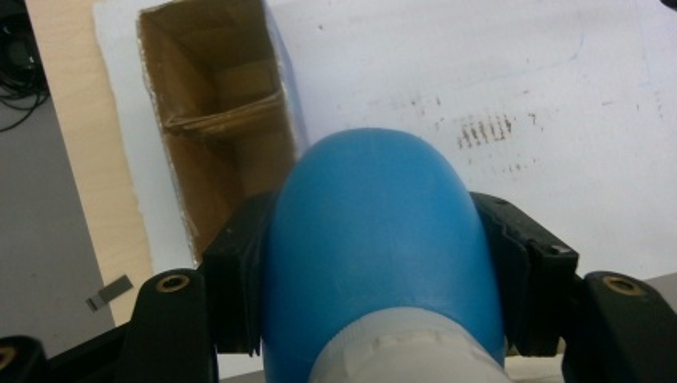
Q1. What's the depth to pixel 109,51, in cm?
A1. 44.0 cm.

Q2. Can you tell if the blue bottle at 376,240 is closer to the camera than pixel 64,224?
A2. Yes.

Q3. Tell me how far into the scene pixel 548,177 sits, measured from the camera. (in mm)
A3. 446 mm.

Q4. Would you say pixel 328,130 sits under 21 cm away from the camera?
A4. No.

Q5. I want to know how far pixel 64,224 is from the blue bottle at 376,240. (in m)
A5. 1.378 m.

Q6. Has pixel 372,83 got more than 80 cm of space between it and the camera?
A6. No.

